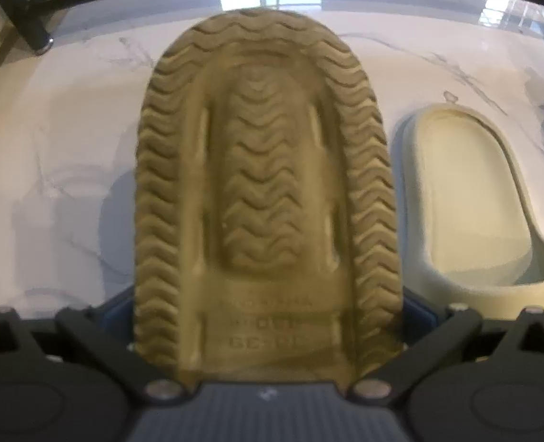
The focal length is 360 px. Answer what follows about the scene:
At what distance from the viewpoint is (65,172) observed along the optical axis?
0.243m

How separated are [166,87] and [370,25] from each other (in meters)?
0.250

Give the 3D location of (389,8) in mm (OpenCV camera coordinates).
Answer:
(115, -203, 283)

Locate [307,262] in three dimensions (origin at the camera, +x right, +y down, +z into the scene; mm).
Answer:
(11, 13, 106)

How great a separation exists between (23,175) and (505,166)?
37.8cm

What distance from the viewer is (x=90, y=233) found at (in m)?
0.223

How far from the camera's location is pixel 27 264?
218 millimetres

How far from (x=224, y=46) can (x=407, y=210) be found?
0.153 metres

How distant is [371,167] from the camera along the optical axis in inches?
4.17

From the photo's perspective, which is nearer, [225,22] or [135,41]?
[225,22]

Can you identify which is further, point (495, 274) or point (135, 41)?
point (135, 41)

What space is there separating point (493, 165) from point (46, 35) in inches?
17.90

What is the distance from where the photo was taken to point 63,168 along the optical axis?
24.5 cm

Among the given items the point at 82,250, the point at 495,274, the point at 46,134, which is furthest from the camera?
the point at 46,134

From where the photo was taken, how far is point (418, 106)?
239 millimetres

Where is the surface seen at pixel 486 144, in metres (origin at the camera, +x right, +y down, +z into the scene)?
(0.152, -0.052, 0.212)

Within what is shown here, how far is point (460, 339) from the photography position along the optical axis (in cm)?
7.7

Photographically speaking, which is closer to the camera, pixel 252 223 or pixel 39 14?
pixel 252 223

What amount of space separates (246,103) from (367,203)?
48mm

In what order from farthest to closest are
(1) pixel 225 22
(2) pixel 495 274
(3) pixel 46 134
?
(3) pixel 46 134 → (2) pixel 495 274 → (1) pixel 225 22

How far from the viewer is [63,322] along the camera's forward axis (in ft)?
0.266

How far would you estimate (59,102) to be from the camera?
273 mm
